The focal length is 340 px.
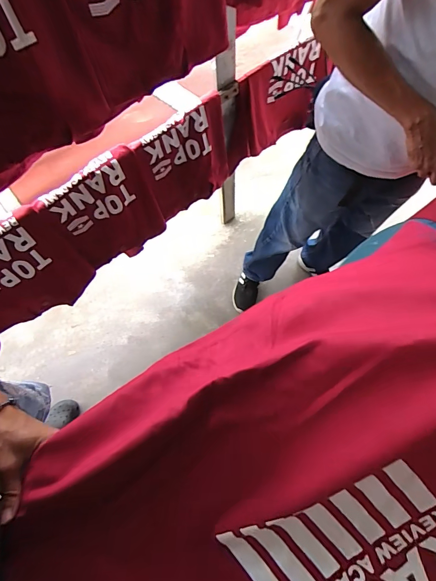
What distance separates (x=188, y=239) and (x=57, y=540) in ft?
4.433

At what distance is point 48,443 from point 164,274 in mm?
1188

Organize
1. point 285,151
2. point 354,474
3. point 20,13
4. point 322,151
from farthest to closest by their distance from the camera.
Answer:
1. point 285,151
2. point 322,151
3. point 20,13
4. point 354,474

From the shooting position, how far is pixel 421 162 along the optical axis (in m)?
0.657

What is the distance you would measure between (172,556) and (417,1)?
33.57 inches

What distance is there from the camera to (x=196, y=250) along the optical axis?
5.305 feet

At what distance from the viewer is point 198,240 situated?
5.346ft

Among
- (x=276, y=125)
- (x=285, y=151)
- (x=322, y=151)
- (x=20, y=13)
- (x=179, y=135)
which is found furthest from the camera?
(x=285, y=151)

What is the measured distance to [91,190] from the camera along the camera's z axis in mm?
952

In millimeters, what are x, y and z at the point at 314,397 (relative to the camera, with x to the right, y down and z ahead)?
(102, 113, 361)

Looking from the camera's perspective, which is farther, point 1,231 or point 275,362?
point 1,231

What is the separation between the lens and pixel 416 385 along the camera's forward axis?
0.313 metres

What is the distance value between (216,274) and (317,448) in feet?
4.036

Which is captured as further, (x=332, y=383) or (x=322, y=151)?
(x=322, y=151)

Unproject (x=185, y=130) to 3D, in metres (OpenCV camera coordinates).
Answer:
(-0.099, -0.482, 1.034)

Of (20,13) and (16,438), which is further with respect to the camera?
(20,13)

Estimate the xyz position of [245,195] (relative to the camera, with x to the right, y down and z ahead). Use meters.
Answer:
(0.165, -0.579, 2.094)

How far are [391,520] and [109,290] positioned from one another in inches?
52.89

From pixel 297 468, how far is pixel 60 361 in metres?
1.284

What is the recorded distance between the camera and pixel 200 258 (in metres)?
1.603

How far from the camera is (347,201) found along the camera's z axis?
3.088ft

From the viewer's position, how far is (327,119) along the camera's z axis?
2.597ft

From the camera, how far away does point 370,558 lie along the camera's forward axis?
42.5 cm
